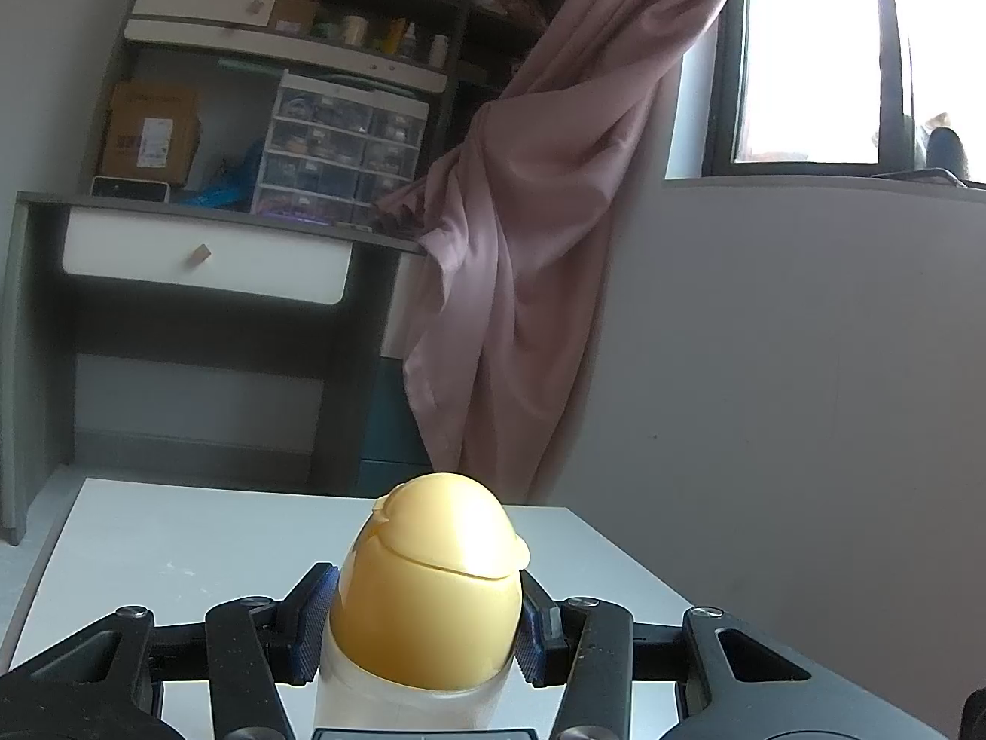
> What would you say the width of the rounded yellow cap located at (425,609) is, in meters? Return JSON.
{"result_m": 0.036}
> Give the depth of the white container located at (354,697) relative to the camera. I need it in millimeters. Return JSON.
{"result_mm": 106}
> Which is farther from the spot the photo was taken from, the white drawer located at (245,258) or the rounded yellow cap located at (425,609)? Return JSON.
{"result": "white drawer"}
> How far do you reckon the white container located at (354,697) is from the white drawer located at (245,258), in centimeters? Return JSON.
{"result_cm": 100.8}
